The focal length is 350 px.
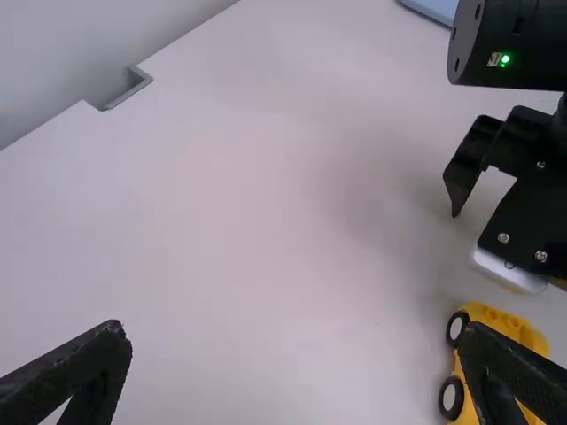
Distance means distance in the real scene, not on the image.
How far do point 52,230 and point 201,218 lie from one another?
0.115 meters

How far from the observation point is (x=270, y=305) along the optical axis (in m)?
0.259

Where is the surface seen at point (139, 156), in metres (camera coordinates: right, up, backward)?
(-0.137, 0.054, -0.312)

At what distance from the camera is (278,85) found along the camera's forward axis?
0.374 meters

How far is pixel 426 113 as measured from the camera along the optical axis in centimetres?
37.7

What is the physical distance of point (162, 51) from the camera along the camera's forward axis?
15.13 inches

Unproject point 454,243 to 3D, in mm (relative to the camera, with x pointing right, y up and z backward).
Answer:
(144, -24, -302)

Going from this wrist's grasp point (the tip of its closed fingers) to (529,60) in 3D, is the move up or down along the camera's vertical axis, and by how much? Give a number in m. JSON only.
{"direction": "up", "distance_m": 0.105}

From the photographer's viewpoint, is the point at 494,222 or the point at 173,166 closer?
the point at 494,222

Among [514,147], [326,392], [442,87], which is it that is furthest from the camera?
[442,87]

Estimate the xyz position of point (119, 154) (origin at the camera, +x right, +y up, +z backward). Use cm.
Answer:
(-15.5, 5.5, -31.0)

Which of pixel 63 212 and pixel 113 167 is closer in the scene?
pixel 63 212

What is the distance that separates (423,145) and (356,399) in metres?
0.249

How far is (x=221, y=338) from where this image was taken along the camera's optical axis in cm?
24.4

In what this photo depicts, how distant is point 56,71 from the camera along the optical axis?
32.9cm

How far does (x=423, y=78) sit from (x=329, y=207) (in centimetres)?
22.2

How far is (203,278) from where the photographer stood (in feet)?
0.866

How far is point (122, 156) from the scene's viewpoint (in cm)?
31.0

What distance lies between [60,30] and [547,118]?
1.324ft

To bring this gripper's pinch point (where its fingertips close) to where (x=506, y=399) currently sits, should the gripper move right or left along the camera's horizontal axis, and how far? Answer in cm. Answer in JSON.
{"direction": "right", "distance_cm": 5.0}

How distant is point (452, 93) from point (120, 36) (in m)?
0.373

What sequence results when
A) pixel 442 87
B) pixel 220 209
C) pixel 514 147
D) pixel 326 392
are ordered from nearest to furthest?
pixel 514 147
pixel 326 392
pixel 220 209
pixel 442 87

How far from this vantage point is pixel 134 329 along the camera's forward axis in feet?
0.791

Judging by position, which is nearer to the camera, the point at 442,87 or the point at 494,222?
the point at 494,222

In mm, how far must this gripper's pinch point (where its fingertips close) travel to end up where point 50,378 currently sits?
55

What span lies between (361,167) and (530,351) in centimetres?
26.8

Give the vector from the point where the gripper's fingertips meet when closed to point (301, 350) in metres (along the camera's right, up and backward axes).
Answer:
(0.007, -0.062, -0.152)
